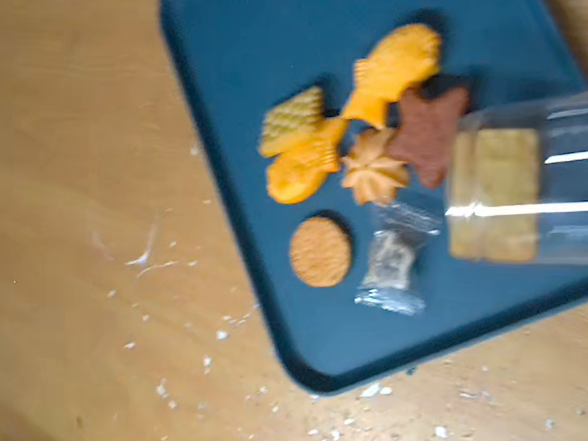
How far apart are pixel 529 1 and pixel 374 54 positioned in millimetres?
78

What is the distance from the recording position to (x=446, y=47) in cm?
29.6

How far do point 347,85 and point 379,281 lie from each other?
0.112 meters

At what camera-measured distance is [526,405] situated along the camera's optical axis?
0.908 feet

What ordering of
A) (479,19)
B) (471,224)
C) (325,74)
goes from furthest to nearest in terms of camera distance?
(325,74), (479,19), (471,224)

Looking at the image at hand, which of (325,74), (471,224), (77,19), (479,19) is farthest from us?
(77,19)

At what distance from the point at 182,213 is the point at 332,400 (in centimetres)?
17.4

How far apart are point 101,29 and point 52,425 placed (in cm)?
35.2

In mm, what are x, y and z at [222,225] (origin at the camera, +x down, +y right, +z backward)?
(4, -52, -387)

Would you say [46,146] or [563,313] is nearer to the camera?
[563,313]

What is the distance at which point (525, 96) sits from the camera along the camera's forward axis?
0.275 meters

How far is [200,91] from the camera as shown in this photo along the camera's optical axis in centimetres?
39.3

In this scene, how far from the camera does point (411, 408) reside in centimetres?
31.1

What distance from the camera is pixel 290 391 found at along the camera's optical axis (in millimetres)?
357

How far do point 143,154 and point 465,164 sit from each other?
0.271 meters

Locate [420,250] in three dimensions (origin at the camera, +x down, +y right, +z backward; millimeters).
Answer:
(17, 71, -304)

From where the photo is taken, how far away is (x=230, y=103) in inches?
14.86

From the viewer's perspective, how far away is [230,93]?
0.377 m

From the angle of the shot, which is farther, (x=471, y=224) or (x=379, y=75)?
(x=379, y=75)

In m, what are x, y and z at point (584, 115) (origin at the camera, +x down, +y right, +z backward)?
(-0.045, 0.136, -0.257)

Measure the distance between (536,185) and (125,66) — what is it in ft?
1.098

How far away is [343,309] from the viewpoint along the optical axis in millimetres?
331
